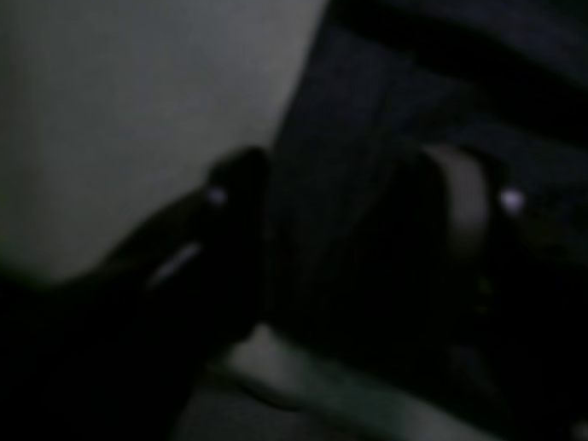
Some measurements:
Question: Find the depth of the point at x=317, y=161. Roughly is fine.
Answer: 4 in.

Question: Find the depth of the point at x=253, y=87. Roughly is fine.
Answer: 4 in.

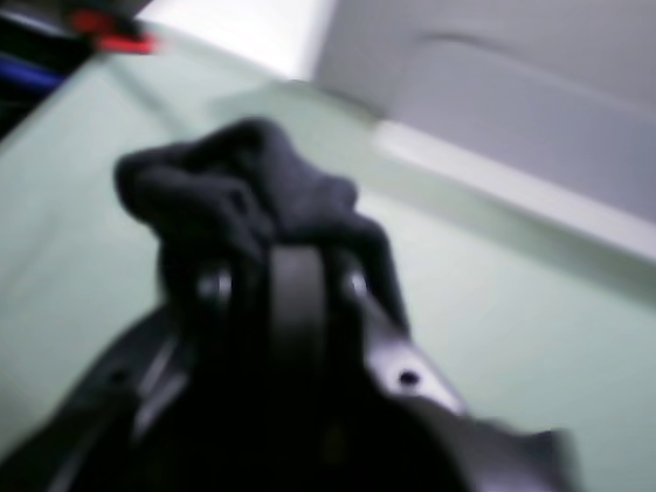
Question: Find the depth of the point at x=655, y=40. Roughly is fine.
Answer: 23 in.

Question: Find the depth of the point at x=118, y=271. Roughly is fine.
Answer: 18 in.

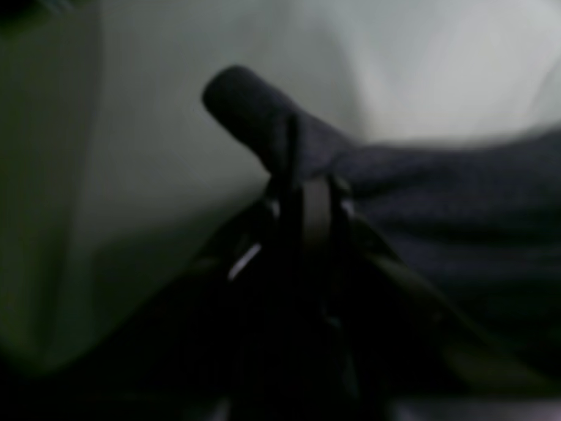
Question: Find the depth of the point at x=405, y=78. Roughly is fine.
Answer: 12 in.

Question: Find the depth of the point at x=19, y=183. Roughly is fine.
Answer: 7 in.

